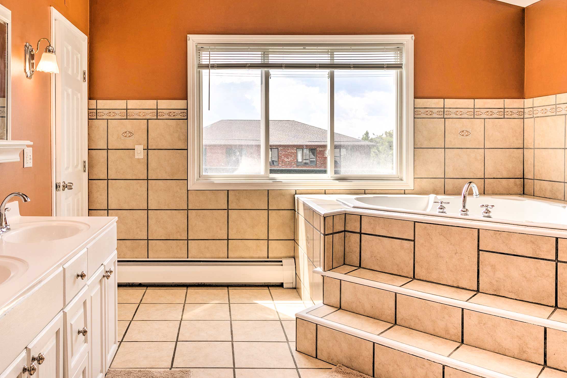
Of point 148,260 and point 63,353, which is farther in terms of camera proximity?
point 148,260

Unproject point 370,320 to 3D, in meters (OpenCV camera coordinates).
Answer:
(0.43, 0.68, 2.50)

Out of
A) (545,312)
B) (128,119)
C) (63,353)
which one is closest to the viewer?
(63,353)

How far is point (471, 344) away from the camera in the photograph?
2250 mm

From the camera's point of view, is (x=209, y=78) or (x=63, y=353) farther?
(x=209, y=78)

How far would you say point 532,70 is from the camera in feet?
12.4

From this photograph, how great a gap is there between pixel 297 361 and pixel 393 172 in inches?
72.5

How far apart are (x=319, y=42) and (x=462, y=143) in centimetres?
137

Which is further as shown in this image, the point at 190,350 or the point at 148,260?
the point at 148,260

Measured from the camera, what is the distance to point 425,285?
2.52m

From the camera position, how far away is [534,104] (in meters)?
3.78

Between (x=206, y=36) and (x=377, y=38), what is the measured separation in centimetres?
133

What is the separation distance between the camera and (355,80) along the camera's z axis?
3693 mm

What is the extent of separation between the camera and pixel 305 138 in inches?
144

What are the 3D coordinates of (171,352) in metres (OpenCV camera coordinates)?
(-0.61, 0.88, 2.42)

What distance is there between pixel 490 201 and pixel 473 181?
28 cm

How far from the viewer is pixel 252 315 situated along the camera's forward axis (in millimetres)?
3016

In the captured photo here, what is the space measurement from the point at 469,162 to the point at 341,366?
212cm

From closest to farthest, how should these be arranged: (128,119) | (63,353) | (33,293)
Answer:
(33,293) → (63,353) → (128,119)

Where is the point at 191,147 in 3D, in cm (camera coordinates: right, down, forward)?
(-73, -32, 346)

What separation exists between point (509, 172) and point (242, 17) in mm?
2413

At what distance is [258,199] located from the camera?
3.56 m

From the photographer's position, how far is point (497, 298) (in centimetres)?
236
